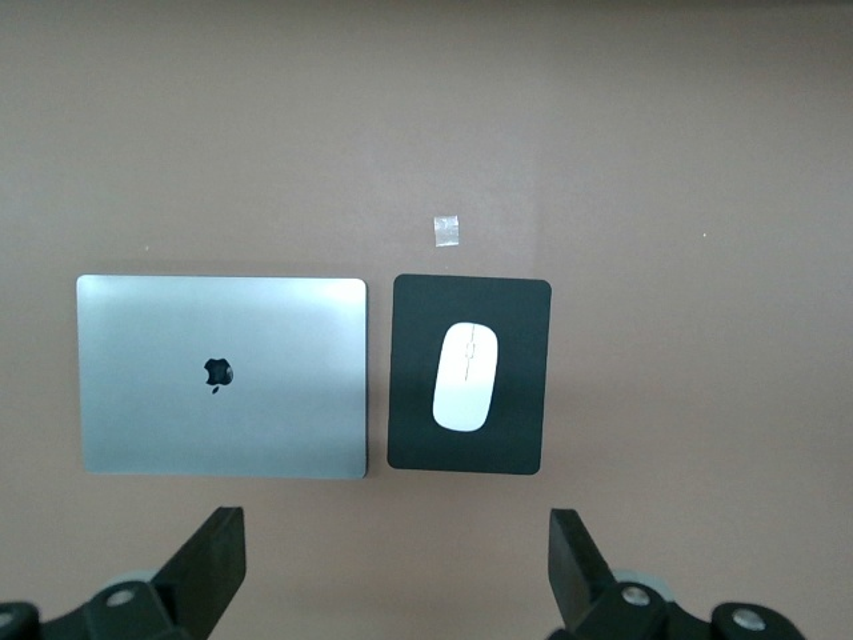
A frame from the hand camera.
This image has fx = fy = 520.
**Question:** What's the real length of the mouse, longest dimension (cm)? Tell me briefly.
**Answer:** It's about 11.5 cm long.

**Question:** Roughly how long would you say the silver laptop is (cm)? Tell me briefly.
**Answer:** around 30.6 cm

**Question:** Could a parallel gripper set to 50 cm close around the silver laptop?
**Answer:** yes

